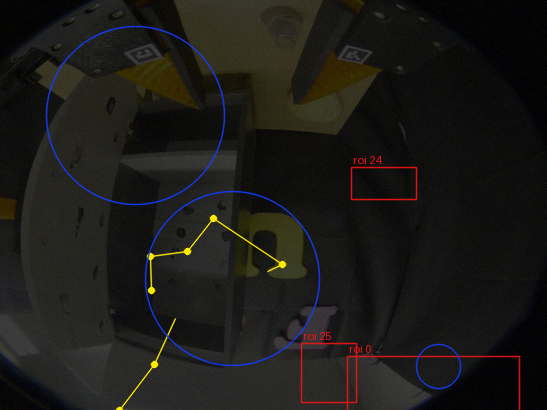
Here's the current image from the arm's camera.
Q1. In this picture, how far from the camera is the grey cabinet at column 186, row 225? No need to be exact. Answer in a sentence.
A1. The camera depth at the grey cabinet at column 186, row 225 is 73 centimeters.

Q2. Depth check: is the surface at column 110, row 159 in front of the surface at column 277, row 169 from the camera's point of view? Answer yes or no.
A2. yes

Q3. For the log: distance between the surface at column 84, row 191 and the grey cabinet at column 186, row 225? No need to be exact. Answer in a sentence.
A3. The surface at column 84, row 191 and the grey cabinet at column 186, row 225 sit about 44 centimeters from each other.

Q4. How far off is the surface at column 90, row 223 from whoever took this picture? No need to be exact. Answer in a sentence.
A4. From the lens, the surface at column 90, row 223 is about 36 centimeters away.

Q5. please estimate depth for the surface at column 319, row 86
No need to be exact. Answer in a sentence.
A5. By my estimate, the surface at column 319, row 86 is 11 centimeters from the camera.

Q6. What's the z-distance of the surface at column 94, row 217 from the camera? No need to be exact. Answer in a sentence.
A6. The distance between the lens and the surface at column 94, row 217 is 37 centimeters.

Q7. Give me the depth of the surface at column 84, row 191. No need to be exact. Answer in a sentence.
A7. The picture puts the surface at column 84, row 191 at a depth of 33 centimeters.

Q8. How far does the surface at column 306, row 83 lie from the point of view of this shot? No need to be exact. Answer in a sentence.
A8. The estimated depth of the surface at column 306, row 83 from the camera is 11 centimeters.

